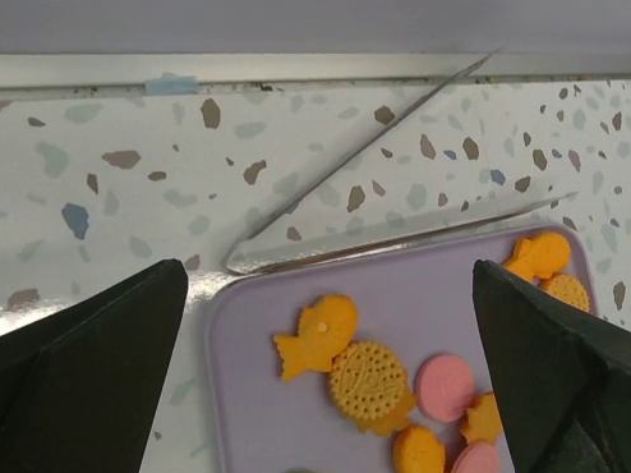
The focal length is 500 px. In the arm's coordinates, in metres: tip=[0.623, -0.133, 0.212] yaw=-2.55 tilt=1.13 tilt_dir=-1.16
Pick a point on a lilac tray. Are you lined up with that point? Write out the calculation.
Lilac tray: pixel (279, 427)
Going straight down, the gripper lands at: (236, 294)
Error right in the picture ≈ 0.031 m
Error up in the picture ≈ -0.080 m
Picture right, in the arm's axes = (cos(yaw), sin(yaw)) = (cos(-2.55), sin(-2.55)) = (-0.830, -0.558)
Picture up, in the arm's axes = (-sin(yaw), cos(yaw)) = (0.558, -0.830)
Move = error right × picture right + error up × picture up = 0.031 × (-0.830, -0.558) + (-0.080) × (0.558, -0.830) = (-0.070, 0.049) m
New position = tip + move = (0.623, -0.133) + (-0.070, 0.049) = (0.553, -0.084) m
Distance to move = √((-0.070)² + 0.049²) = 0.085 m
Lined up (within 0.02 m)? 0.085 ≥ 0.02, so no
